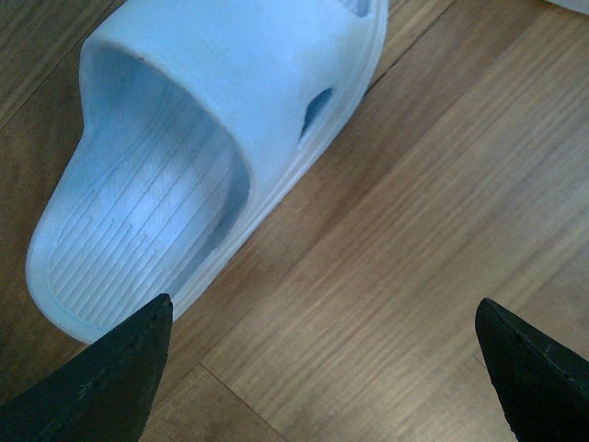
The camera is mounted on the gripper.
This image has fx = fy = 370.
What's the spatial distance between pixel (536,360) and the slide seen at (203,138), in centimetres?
About 15.3 cm.
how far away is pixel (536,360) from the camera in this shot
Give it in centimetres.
About 7.7 cm.
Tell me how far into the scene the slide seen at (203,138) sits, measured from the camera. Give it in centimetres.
About 17.4 cm.
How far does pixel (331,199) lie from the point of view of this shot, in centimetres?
About 18.7 cm.
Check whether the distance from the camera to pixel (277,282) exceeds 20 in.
No.
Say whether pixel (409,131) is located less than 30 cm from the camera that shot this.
Yes.
